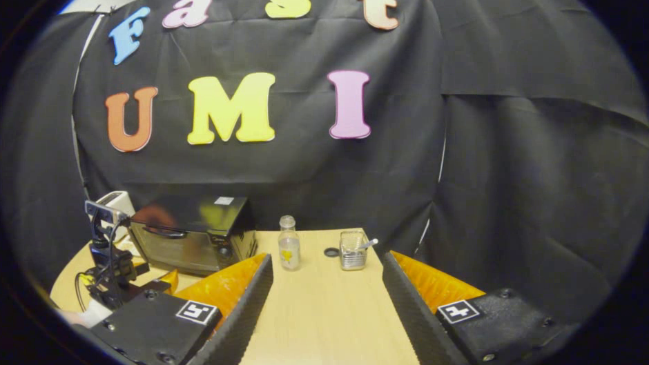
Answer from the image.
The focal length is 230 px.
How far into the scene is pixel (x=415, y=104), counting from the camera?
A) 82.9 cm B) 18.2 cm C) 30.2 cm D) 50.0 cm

A)

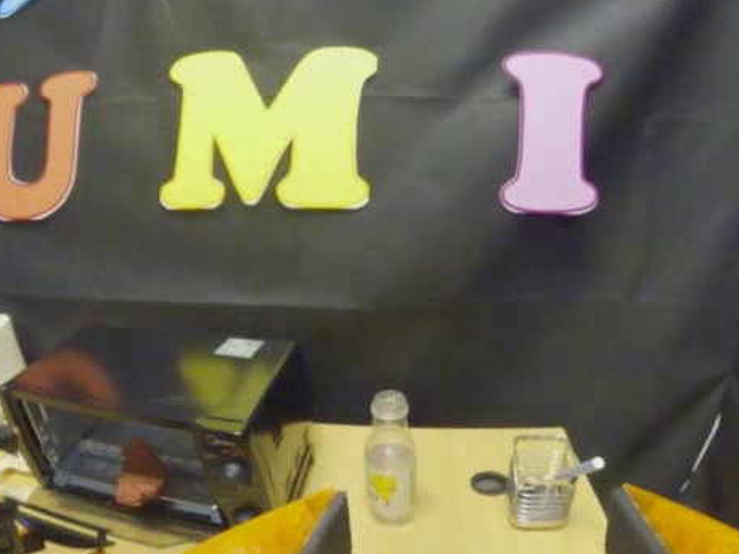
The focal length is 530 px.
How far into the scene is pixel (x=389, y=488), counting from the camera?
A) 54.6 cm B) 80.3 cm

A)

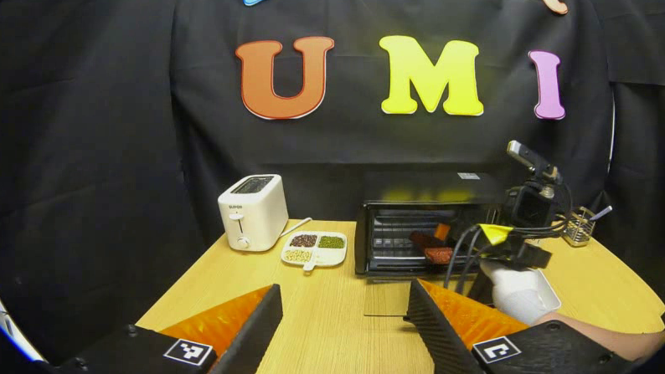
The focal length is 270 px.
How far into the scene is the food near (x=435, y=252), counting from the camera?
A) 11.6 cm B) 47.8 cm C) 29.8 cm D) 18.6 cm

B)

